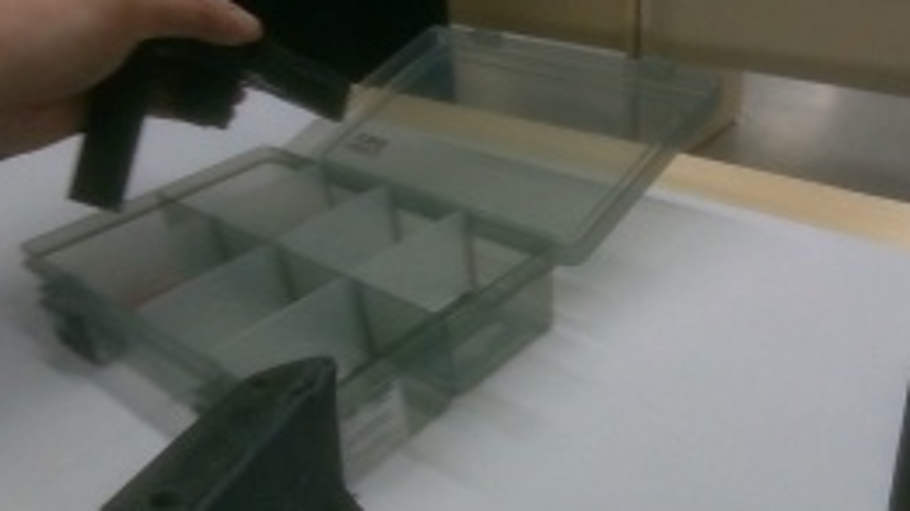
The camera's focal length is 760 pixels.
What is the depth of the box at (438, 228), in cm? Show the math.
Real span ~ 28.1 cm
Edge pixels: (154, 379), (714, 83)
Span in pixels = sqrt((714 - 154)**2 + (379 - 83)**2) = 633 px
Distance = focal length * real span / span in pixels = 760 * 28.1 / 633 = 33.7 cm
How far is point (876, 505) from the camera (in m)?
0.24
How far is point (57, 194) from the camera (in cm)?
45.6
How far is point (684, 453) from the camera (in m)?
0.27
